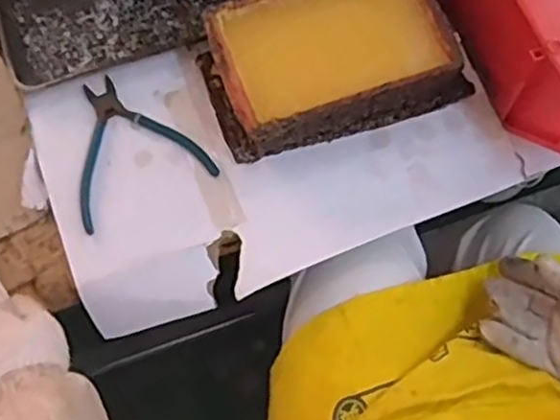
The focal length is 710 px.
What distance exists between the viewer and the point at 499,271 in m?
0.659

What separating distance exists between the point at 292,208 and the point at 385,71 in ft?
0.477

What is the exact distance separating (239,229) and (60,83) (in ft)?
0.717

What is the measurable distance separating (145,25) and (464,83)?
31.4 centimetres

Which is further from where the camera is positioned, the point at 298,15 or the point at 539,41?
the point at 298,15

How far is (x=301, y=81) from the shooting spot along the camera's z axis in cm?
60.8

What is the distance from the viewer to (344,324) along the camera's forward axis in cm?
61.3

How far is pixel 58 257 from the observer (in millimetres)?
645

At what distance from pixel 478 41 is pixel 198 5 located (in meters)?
0.274

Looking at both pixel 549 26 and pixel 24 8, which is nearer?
pixel 549 26

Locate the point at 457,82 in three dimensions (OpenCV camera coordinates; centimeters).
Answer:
(16.7, -12.0, 65.9)

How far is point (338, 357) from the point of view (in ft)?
1.974

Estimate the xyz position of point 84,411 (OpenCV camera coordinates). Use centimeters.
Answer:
(-13.1, 13.4, 49.4)

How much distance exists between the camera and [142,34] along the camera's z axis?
0.689 m

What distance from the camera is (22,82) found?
663mm

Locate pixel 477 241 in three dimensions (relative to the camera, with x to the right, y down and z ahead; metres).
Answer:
(0.211, 0.032, 0.761)

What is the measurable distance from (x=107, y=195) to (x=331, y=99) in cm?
21.6

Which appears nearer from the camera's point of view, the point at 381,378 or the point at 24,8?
the point at 381,378

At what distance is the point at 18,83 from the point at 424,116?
14.83 inches

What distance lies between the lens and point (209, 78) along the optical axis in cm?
65.9

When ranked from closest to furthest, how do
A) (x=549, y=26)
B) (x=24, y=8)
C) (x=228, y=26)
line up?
1. (x=549, y=26)
2. (x=228, y=26)
3. (x=24, y=8)

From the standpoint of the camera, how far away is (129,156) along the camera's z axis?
2.130 ft

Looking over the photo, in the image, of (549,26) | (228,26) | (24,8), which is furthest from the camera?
(24,8)
